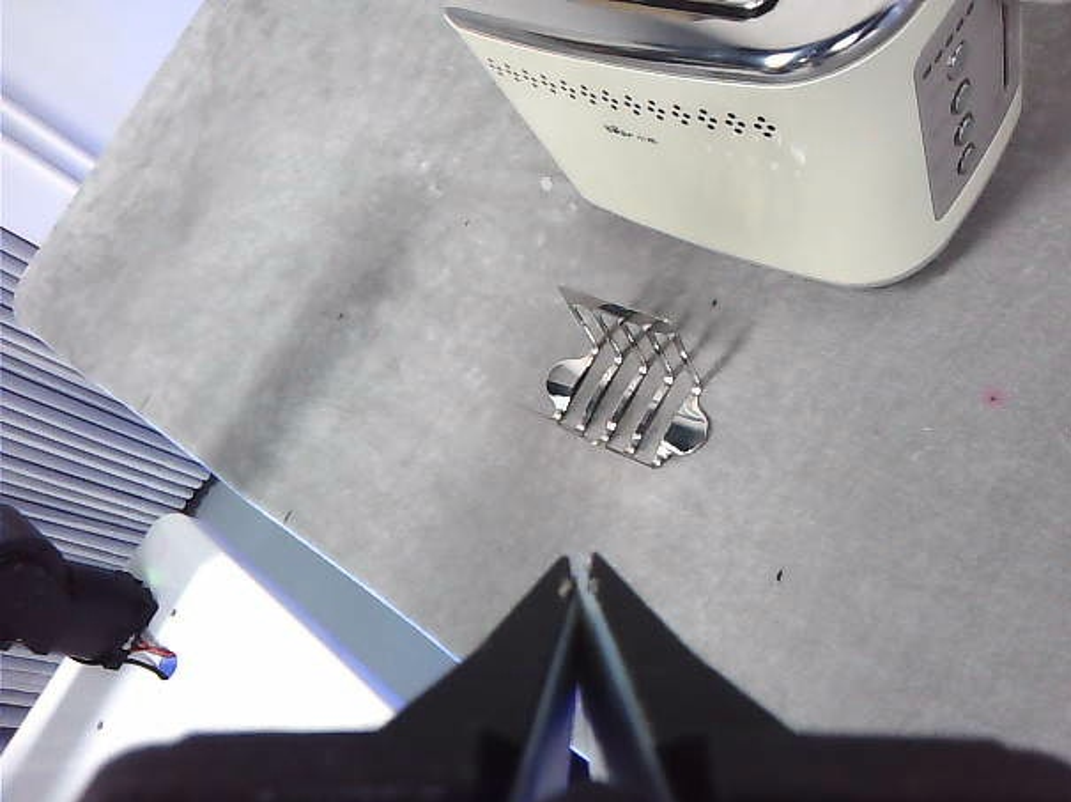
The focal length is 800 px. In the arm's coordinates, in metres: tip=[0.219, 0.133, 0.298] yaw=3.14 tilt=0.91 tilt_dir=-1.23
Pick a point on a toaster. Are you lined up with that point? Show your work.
Toaster: pixel (820, 140)
Going straight down, the gripper lands at: (833, 759)
Gap right in the picture: about 0.043 m
Gap up in the picture: about 0.213 m
Picture right, in the arm's axes = (cos(yaw), sin(yaw)) = (cos(3.14), sin(3.14)) = (-1.000, 0.002)
Picture up, in the arm's axes = (-sin(yaw), cos(yaw)) = (-0.002, -1.000)
Move = gap right * picture right + gap up * picture up = 0.043 * (-1.000, 0.002) + 0.213 * (-0.002, -1.000) = (-0.043, -0.213) m
New position = tip + move = (0.219, 0.133) + (-0.043, -0.213) = (0.176, -0.080) m
Length of the move = sqrt((-0.043)^2 + (-0.213)^2) = 0.217 m
Lined up (within 0.02 m)? 0.217 >= 0.02, so no
